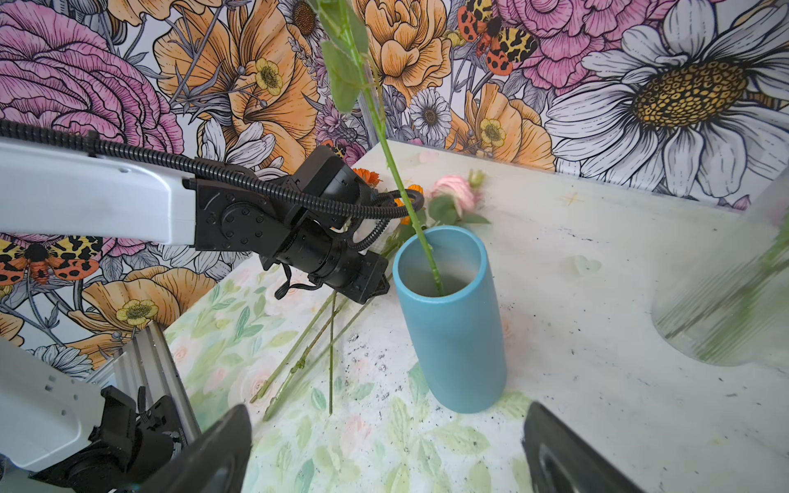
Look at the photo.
I'd like to know the width of the blue vase seen at (453, 324).
a. 0.074m
b. 0.017m
c. 0.008m
d. 0.035m
a
Estimate the real-world distance between the pink flower seen at (453, 185) and the blue vase seen at (453, 324).
a. 0.676m
b. 0.360m
b
How far back from the lens is the blue vase seen at (453, 324)?
a. 0.864m
b. 0.415m
c. 0.199m
d. 1.803m
c
What is the distance between the camera and the pink flower seen at (453, 185)?
a. 0.856m
b. 0.178m
c. 0.300m
d. 0.507m
d
